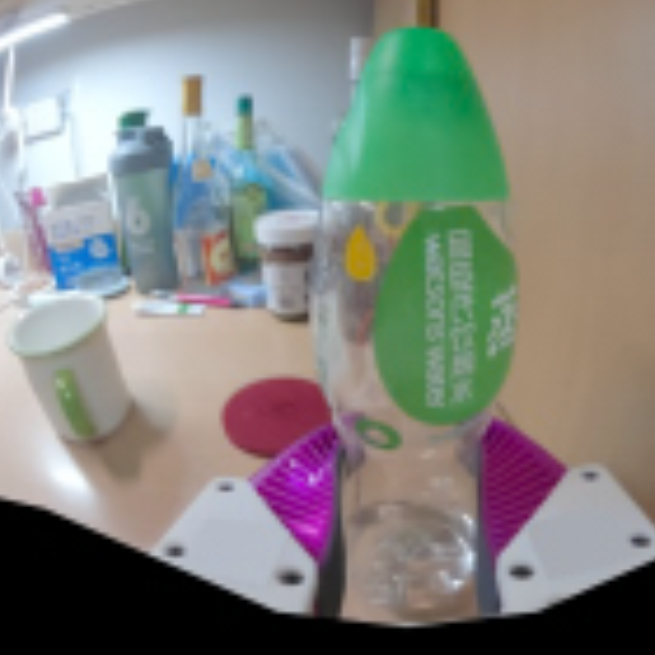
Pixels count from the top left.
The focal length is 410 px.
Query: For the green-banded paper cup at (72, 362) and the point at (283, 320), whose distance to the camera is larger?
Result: point at (283, 320)
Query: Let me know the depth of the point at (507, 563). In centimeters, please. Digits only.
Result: 6.8
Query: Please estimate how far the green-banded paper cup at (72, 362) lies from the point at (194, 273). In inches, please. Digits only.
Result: 11.0
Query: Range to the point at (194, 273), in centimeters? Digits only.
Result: 51.0
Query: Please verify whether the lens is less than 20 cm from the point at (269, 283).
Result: nope
